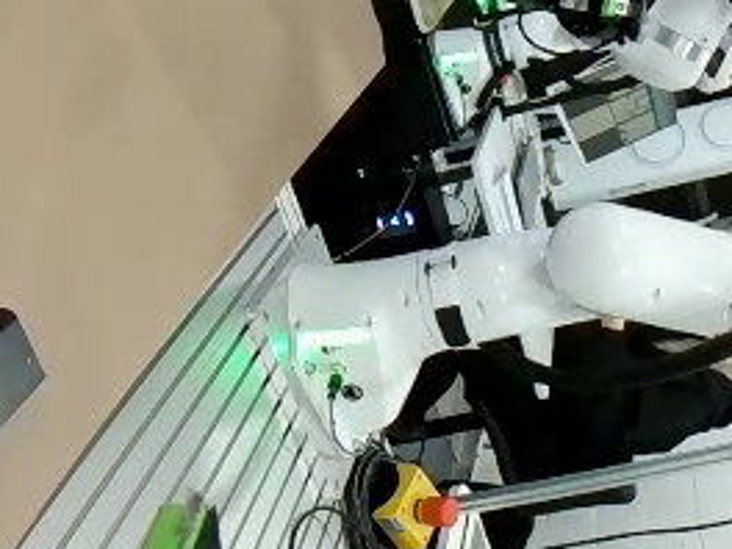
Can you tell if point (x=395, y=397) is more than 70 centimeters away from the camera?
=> Yes.
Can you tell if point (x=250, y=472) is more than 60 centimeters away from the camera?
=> Yes.
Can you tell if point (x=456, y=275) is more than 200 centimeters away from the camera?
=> No.
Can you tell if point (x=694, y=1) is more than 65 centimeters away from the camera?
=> Yes.
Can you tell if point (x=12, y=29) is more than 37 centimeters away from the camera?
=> Yes.
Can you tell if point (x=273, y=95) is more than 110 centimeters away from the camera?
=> No.
